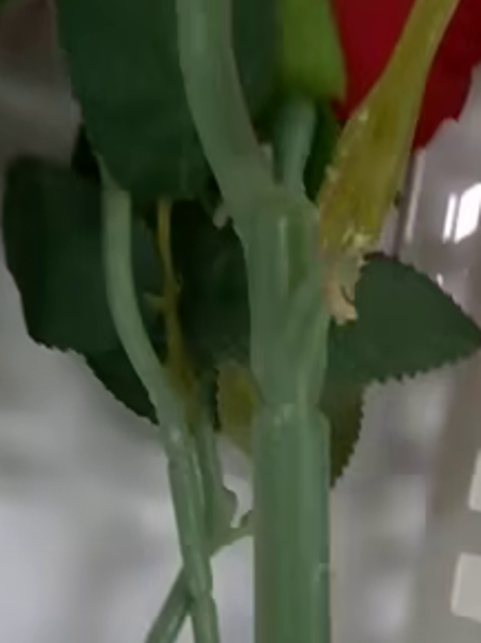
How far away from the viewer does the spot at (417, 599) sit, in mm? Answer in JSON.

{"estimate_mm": 196}

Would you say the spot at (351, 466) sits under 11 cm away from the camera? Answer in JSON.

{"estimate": false}

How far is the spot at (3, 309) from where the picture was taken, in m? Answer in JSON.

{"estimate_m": 0.193}

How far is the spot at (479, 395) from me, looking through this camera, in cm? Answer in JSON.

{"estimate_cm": 20.4}

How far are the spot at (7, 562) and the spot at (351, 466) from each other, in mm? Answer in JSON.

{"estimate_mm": 82}

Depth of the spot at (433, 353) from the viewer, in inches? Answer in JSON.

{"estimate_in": 6.3}

